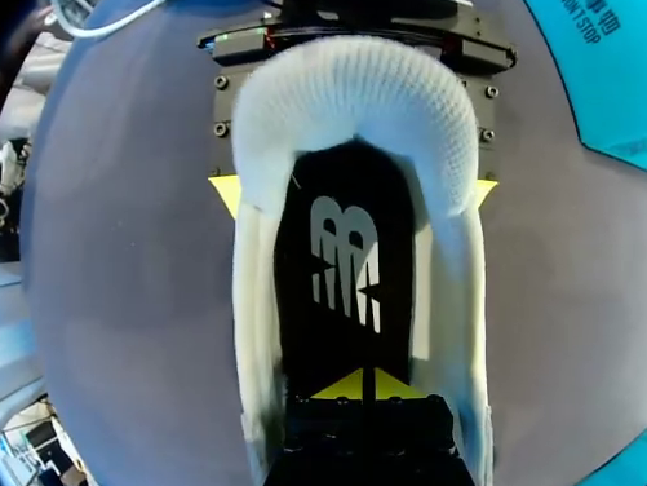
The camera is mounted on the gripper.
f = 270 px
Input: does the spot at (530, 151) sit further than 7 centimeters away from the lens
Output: yep
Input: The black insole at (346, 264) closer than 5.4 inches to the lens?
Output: yep
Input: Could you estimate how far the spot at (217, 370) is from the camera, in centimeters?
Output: 16 centimeters
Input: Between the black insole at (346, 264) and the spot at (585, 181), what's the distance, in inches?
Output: 8 inches
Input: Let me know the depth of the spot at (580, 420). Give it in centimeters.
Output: 13 centimeters
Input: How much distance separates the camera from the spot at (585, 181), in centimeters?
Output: 13 centimeters
